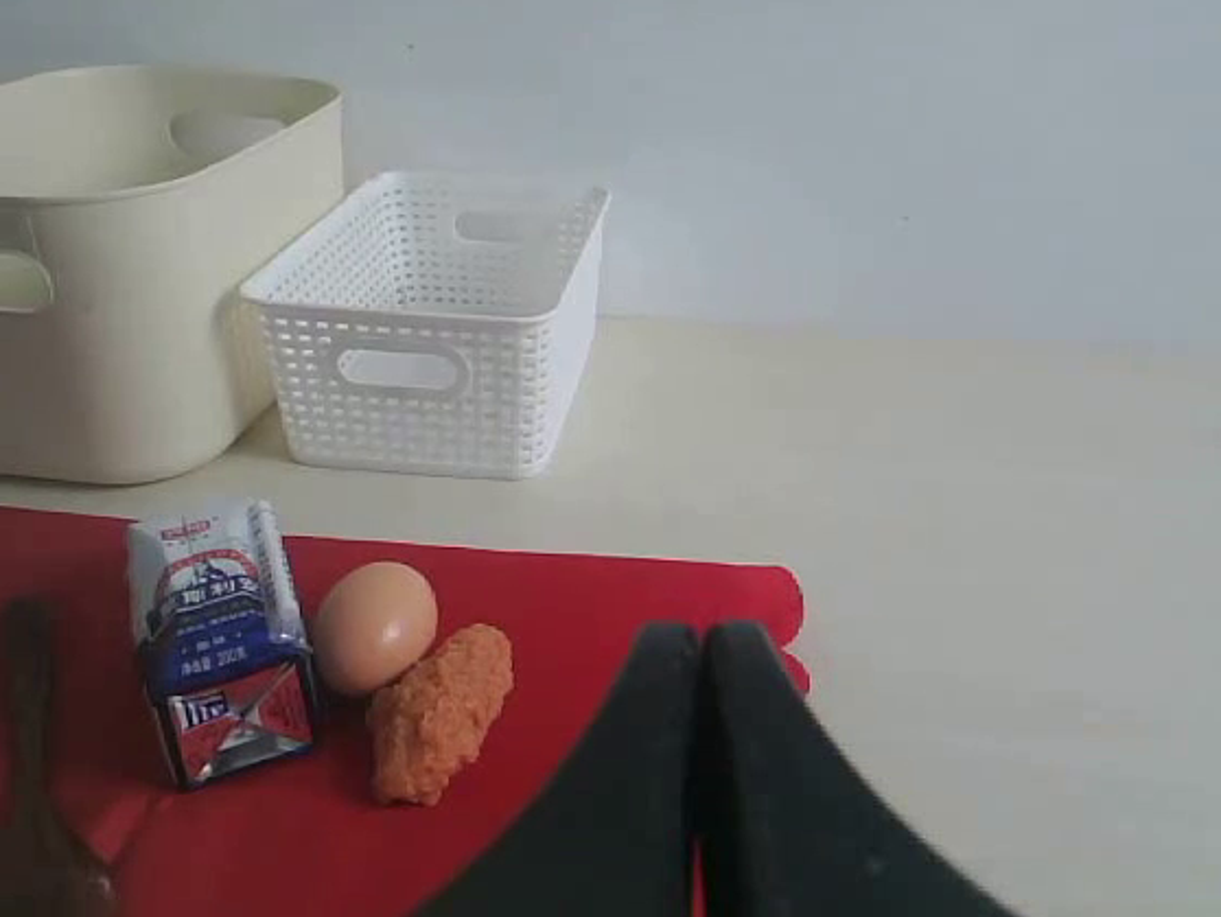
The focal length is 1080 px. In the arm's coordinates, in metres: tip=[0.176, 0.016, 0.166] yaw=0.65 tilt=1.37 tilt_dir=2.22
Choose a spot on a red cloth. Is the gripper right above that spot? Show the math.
Red cloth: at (268, 869)
Going straight down, the gripper lands: below the image
Gap right in the image: about -0.120 m
Gap up in the image: about 0.118 m
Image right, in the arm's axes = (cos(yaw), sin(yaw)) = (cos(0.65), sin(0.65)) = (0.796, 0.605)
Image up, in the arm's axes = (-sin(yaw), cos(yaw)) = (-0.605, 0.796)
Move = gap right * image right + gap up * image up = -0.120 * (0.796, 0.605) + 0.118 * (-0.605, 0.796) = (-0.167, 0.021) m
Target = tip + move = (0.176, 0.016) + (-0.167, 0.021) = (0.009, 0.037) m
Length of the move = sqrt((-0.167)^2 + 0.021^2) = 0.168 m
Lined up (within 0.02 m)? 0.168 >= 0.02, so no
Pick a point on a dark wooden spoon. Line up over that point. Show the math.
Dark wooden spoon: at (57, 913)
Going straight down, the gripper lands: below the image
Gap right in the image: about -0.168 m
Gap up in the image: about 0.095 m
Image right, in the arm's axes = (cos(yaw), sin(yaw)) = (cos(0.65), sin(0.65)) = (0.796, 0.605)
Image up, in the arm's axes = (-sin(yaw), cos(yaw)) = (-0.605, 0.796)
Move = gap right * image right + gap up * image up = -0.168 * (0.796, 0.605) + 0.095 * (-0.605, 0.796) = (-0.191, -0.026) m
Target = tip + move = (0.176, 0.016) + (-0.191, -0.026) = (-0.015, -0.010) m
Length of the move = sqrt((-0.191)^2 + (-0.026)^2) = 0.193 m
Already lined up (within 0.02 m)? 0.193 >= 0.02, so no
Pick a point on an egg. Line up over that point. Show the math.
Egg: at (375, 624)
Going straight down, the gripper lands: below the image
Gap right in the image: about -0.103 m
Gap up in the image: about 0.193 m
Image right, in the arm's axes = (cos(yaw), sin(yaw)) = (cos(0.65), sin(0.65)) = (0.796, 0.605)
Image up, in the arm's axes = (-sin(yaw), cos(yaw)) = (-0.605, 0.796)
Move = gap right * image right + gap up * image up = -0.103 * (0.796, 0.605) + 0.193 * (-0.605, 0.796) = (-0.199, 0.091) m
Target = tip + move = (0.176, 0.016) + (-0.199, 0.091) = (-0.023, 0.107) m
Length of the move = sqrt((-0.199)^2 + 0.091^2) = 0.219 m
Already lined up (within 0.02 m)? 0.219 >= 0.02, so no
